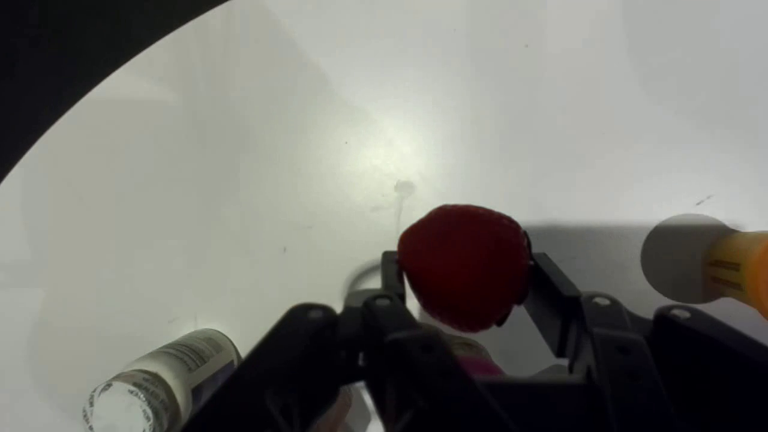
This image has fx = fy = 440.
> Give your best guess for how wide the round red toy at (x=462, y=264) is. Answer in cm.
About 4.4 centimetres, judging by the image.
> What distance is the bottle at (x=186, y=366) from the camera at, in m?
Depth: 0.251 metres.
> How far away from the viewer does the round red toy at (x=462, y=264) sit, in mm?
It's roughly 145 millimetres from the lens.
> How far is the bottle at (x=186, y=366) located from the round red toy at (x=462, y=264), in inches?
~7.4 inches
